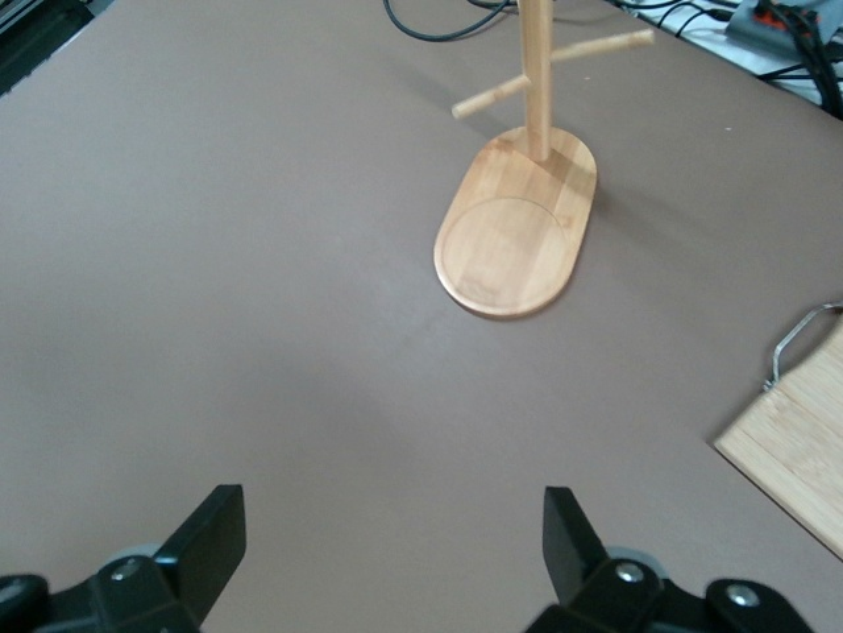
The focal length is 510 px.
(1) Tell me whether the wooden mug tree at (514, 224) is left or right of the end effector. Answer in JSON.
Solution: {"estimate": "right"}
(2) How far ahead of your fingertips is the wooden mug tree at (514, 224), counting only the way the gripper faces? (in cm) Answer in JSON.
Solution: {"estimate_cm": 35.5}
